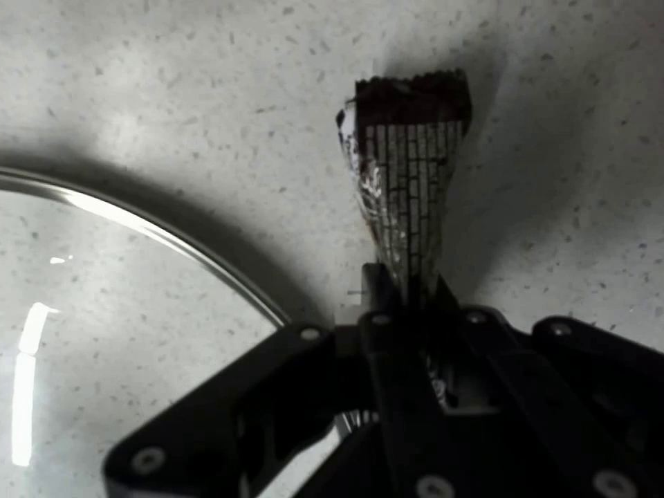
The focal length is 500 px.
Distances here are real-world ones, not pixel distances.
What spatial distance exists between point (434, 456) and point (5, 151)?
16.4 centimetres

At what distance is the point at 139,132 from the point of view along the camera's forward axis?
16.0 centimetres

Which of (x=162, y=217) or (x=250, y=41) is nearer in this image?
(x=250, y=41)

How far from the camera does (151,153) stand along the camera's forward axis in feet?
0.53

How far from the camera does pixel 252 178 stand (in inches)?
6.54

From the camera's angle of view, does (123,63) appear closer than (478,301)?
Yes

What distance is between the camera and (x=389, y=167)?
5.30 inches

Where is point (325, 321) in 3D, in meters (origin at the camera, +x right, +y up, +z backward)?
(-0.003, -0.027, -0.186)

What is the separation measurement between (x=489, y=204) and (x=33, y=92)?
15.1 centimetres

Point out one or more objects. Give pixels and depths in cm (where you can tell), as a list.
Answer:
- glass lid (56,331)
- wrapped bar (411,166): 13.5 cm

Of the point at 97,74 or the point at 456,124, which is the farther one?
the point at 97,74

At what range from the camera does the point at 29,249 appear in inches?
6.90

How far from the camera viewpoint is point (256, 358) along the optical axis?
112 mm

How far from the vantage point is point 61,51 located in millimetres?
151

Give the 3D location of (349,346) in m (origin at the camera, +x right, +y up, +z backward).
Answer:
(0.004, -0.024, -0.126)

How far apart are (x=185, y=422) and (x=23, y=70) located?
12.7 centimetres

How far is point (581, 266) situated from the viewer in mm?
178

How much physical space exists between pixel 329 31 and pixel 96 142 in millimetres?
83
